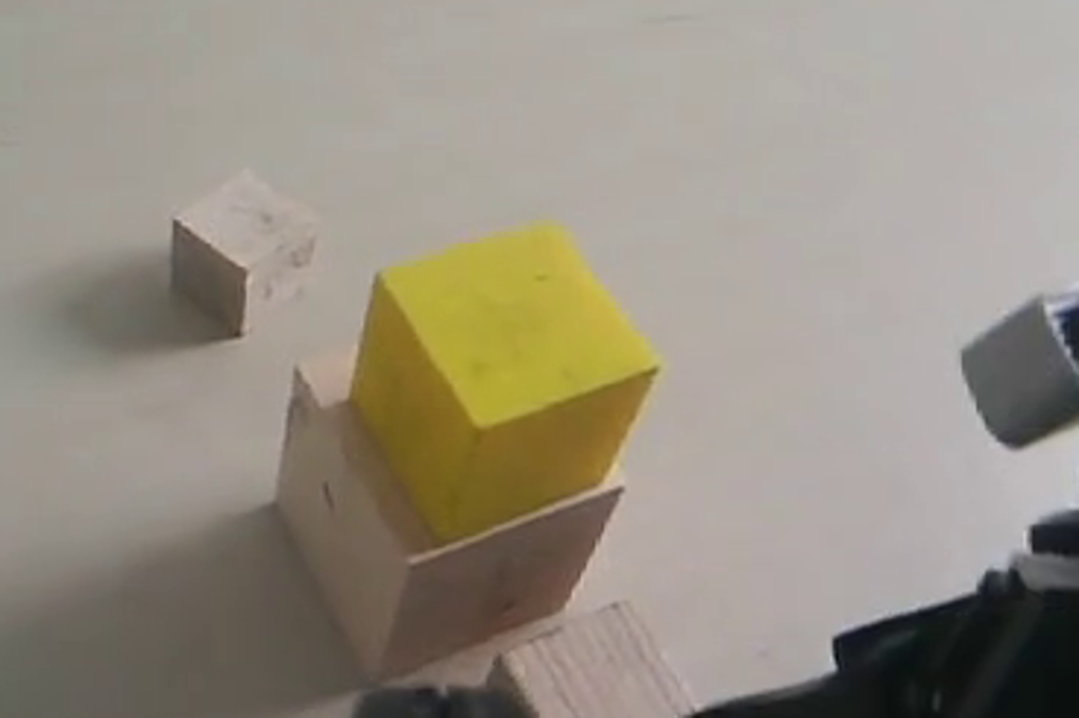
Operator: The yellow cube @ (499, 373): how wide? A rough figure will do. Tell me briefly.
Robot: The real-world width of the yellow cube @ (499, 373) is close to 0.08 meters.
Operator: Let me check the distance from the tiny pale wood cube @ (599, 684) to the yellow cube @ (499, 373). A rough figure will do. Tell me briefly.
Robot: The tiny pale wood cube @ (599, 684) and the yellow cube @ (499, 373) are 0.10 meters apart.
